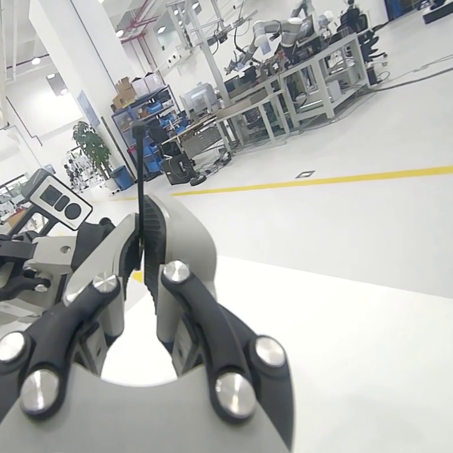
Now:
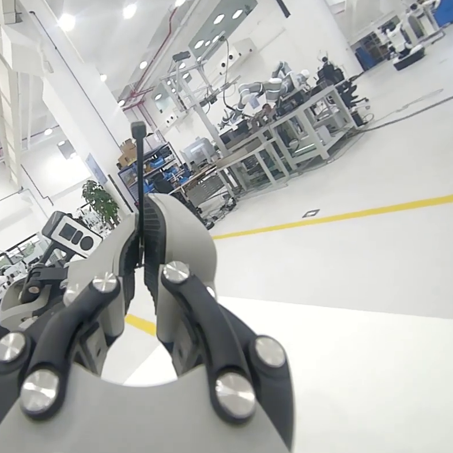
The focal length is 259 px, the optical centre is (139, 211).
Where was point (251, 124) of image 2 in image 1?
[260, 72]
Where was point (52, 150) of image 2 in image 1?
[41, 83]
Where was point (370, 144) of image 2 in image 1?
[380, 105]
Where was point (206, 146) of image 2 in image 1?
[208, 92]
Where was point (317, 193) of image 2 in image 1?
[315, 154]
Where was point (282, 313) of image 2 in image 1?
[274, 276]
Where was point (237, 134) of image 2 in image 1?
[242, 82]
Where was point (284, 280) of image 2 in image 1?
[268, 238]
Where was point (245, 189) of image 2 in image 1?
[242, 144]
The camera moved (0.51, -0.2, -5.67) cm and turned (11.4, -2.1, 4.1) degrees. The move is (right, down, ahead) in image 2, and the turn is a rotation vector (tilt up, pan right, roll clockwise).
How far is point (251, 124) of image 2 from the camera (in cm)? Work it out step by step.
Same point in image 1: (260, 72)
Lens distortion: small
Without the rotation = (260, 72) rotated by (-11.4, 2.1, -4.1) degrees = (253, 123)
Parallax in x = 253 − 251 = 2 px, too small to triangulate
Depth ≈ 412.1 cm
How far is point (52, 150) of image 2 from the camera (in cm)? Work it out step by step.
Same point in image 1: (41, 83)
Lens distortion: small
Without the rotation = (41, 83) rotated by (-11.4, 2.1, -4.1) degrees = (52, 149)
Parallax in y = 149 − 150 = -1 px, too small to triangulate
Depth ≈ 782.2 cm
